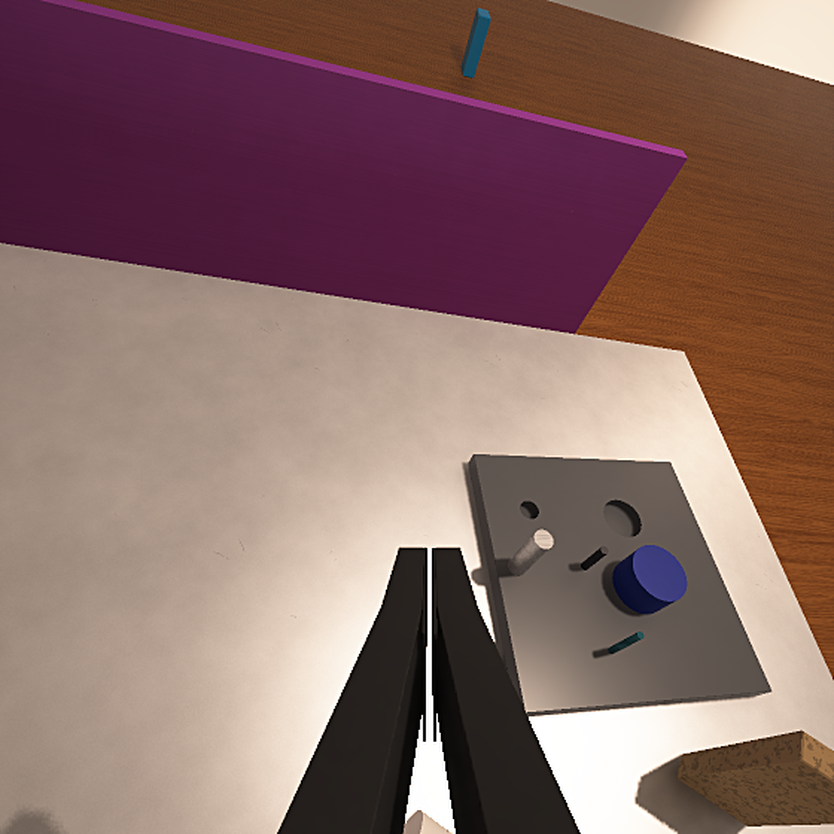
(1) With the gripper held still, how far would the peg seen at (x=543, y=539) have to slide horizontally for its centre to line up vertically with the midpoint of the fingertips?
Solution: 18 cm
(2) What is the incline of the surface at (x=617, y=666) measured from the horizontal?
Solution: 0 degrees
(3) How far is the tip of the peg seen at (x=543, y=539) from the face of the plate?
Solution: 5 cm
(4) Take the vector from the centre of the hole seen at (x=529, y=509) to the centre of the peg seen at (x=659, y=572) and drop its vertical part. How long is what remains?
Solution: 10 cm
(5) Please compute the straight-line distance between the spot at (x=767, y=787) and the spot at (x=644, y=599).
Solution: 12 cm
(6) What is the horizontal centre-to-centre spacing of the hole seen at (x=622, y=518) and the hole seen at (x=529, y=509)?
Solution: 8 cm
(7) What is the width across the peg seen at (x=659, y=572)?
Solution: 4 cm
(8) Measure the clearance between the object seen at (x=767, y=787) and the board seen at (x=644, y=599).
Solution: 3 cm
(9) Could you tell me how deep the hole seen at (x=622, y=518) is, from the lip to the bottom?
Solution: 1 cm
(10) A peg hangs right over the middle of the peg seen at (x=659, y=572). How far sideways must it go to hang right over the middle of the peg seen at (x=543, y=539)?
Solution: 10 cm
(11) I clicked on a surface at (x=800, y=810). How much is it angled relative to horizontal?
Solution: 90 degrees
